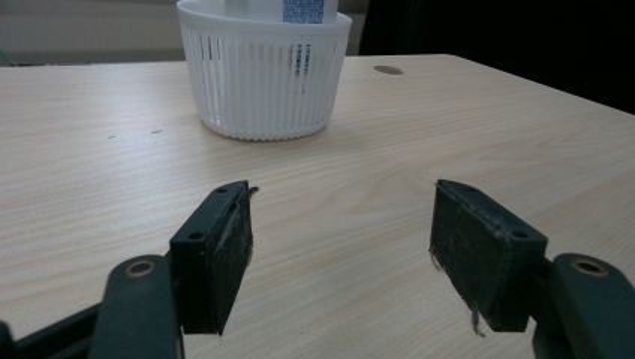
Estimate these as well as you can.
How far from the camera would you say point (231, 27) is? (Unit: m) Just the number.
0.218

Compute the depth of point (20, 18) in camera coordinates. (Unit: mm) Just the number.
1129

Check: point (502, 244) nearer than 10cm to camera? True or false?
True.

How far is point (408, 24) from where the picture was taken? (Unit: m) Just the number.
1.353

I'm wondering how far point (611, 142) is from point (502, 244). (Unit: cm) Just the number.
43.7

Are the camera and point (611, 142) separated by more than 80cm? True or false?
False.

